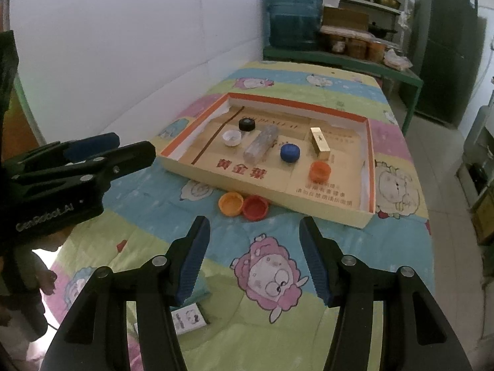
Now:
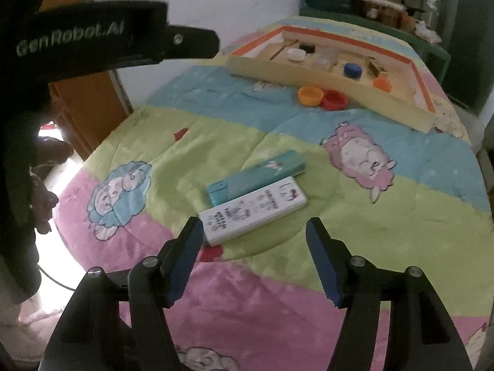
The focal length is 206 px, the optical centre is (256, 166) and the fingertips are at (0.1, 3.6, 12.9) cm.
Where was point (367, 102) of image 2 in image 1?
[290, 207]
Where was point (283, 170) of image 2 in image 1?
[191, 294]
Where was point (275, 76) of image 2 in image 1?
[202, 179]
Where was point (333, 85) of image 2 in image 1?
[255, 191]
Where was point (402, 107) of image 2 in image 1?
[329, 211]
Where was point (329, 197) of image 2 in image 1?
[229, 318]
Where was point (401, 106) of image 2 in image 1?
[328, 210]
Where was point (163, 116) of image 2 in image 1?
[109, 223]
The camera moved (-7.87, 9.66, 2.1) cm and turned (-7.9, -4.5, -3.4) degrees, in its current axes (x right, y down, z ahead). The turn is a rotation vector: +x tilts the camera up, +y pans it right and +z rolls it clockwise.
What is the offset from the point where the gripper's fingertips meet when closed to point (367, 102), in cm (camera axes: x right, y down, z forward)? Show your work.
In image 1: (290, 207)
Lens distortion: too large to triangulate
Estimated depth ≈ 21.9 cm
Right of the camera ≈ 13.7 cm
Down from the camera ≈ -7.9 cm
Offset = (right, down, depth) − fingertips = (13.7, -7.9, 21.9) − (0.1, 3.6, 12.9) = (13.6, -11.5, 9.0) cm
If I closed now, would that point be between the fingertips? no
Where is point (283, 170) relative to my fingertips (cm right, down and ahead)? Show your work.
In image 1: (191, 294)
Lens distortion: too large to triangulate
Estimated depth ≈ 16.2 cm
Right of the camera = (x − centre x) × depth / focal length = (283 − 256) × 16.2 / 206 = 2.1 cm
Down from the camera = (y − centre y) × depth / focal length = (170 − 166) × 16.2 / 206 = 0.3 cm
Offset = (right, down, depth) − fingertips = (2.1, 0.3, 16.2) − (0.1, 3.6, 12.9) = (2.0, -3.3, 3.3) cm
If I closed now, would that point be between the fingertips? no
